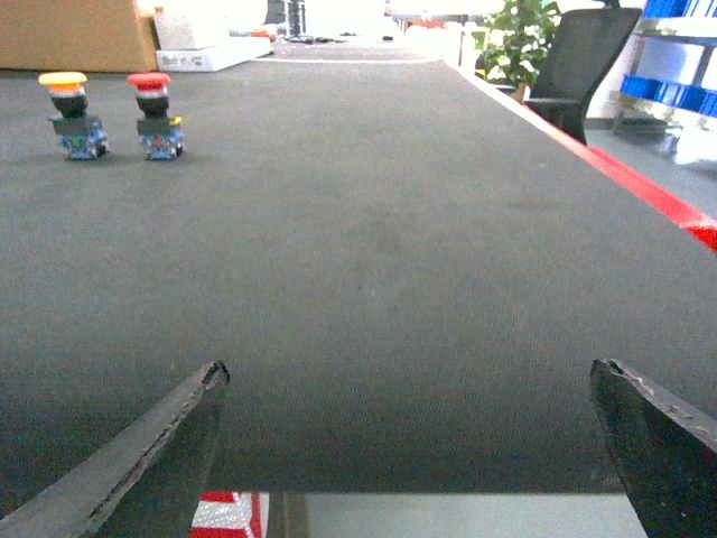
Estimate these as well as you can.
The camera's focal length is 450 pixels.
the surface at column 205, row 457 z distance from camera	9.0 centimetres
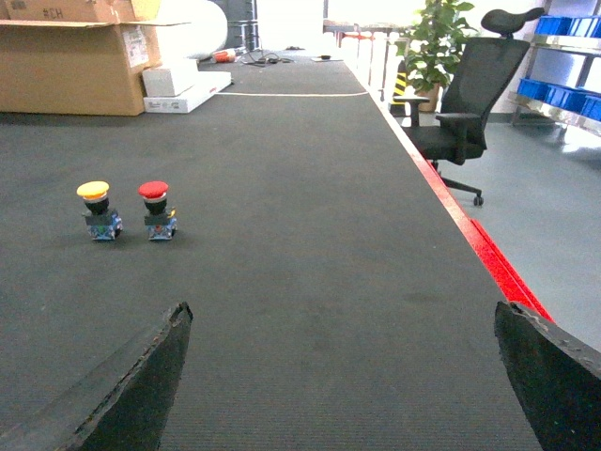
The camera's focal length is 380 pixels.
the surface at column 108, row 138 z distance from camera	94.5 centimetres
